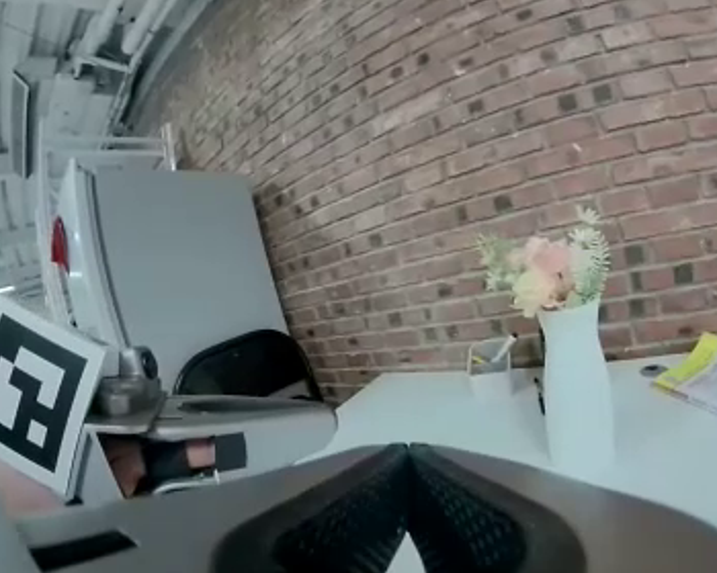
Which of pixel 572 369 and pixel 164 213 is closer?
pixel 572 369

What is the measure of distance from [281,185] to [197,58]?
0.95 m

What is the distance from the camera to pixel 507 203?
2.079 ft

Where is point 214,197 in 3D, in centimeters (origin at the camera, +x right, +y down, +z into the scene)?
(-45.3, -27.6, 93.5)

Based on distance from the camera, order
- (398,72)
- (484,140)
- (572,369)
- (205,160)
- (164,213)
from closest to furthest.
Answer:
(572,369)
(484,140)
(398,72)
(164,213)
(205,160)

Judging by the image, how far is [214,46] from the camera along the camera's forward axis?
1176 millimetres

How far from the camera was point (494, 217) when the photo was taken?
25.86 inches

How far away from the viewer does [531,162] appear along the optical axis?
0.58m

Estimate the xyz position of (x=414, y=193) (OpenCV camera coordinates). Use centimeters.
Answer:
(13.9, -23.9, 76.4)

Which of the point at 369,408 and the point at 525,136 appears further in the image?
the point at 369,408

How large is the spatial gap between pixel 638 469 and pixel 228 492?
0.47 meters

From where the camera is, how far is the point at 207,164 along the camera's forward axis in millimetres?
1308

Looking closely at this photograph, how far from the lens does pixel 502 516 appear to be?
56mm

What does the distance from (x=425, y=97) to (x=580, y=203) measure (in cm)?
45.2

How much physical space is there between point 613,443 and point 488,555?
1.382 ft

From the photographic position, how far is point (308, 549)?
0.199 feet

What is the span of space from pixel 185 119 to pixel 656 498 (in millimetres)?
1996

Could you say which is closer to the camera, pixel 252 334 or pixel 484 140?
pixel 484 140

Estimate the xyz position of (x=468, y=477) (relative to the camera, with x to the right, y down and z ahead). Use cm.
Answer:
(2.9, 5.4, 7.4)

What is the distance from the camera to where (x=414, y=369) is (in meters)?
0.88

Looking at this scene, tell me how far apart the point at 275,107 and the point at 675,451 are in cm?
133.2

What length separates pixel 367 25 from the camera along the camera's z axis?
0.74 meters

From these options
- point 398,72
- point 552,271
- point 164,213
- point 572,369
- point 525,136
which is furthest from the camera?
point 164,213
